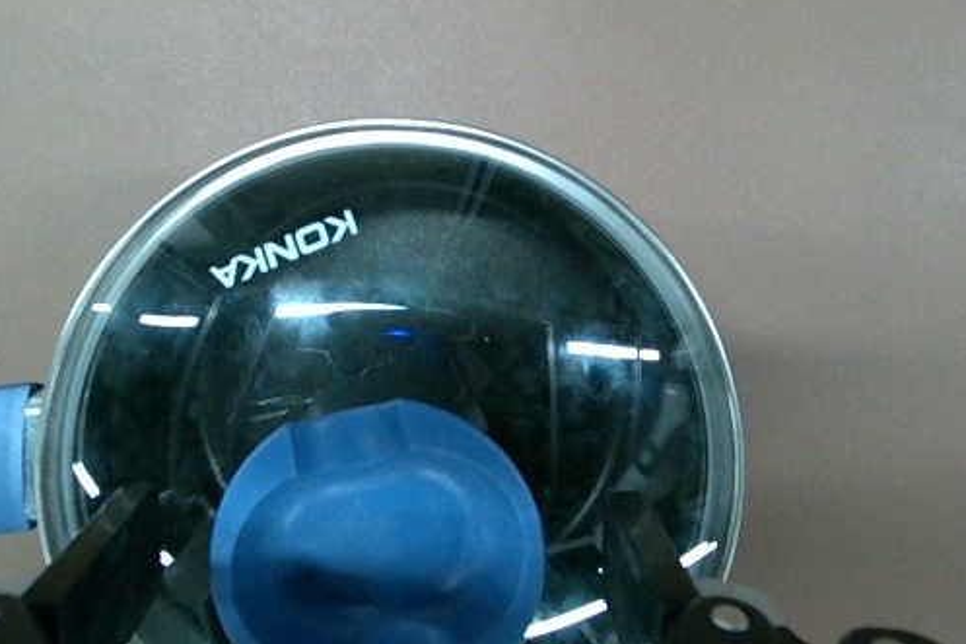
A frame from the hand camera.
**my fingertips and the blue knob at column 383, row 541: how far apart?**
about 1.3 inches

